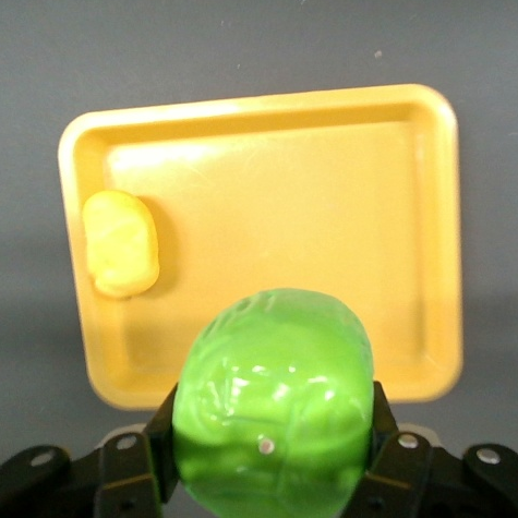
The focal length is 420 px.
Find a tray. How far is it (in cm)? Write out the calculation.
Position in the image: (324, 191)
Edge pixels: (71, 252), (458, 241)
Size in pixels = sqrt((458 - 71)^2 + (252 - 241)^2) = 387 px
Physical size: about 32.3 cm
Distance = focal length * physical size / size in pixels = 420 * 32.3 / 387 = 35.1 cm
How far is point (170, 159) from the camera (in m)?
0.376
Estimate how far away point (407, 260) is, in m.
0.375
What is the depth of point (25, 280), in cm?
40.1
